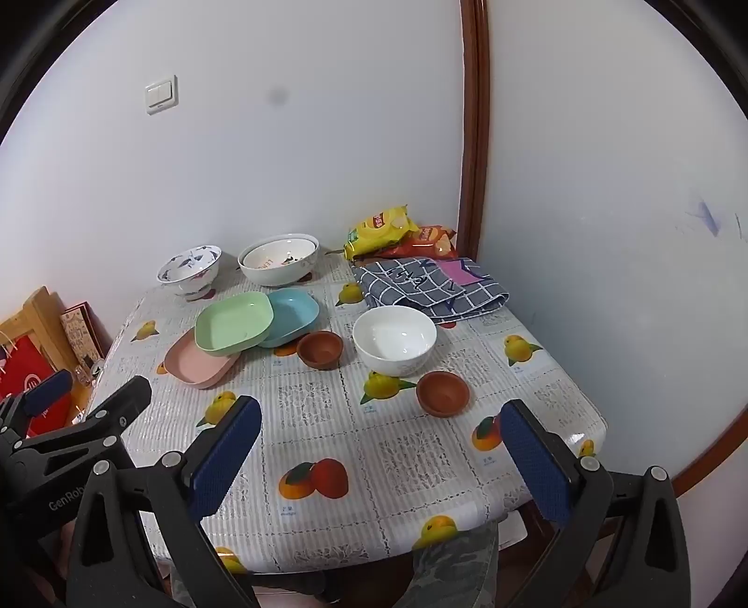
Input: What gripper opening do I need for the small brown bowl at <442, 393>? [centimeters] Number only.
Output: 7.1
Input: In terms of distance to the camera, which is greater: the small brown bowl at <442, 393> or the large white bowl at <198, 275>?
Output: large white bowl
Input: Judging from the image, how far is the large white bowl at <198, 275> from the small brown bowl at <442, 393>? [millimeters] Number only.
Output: 546
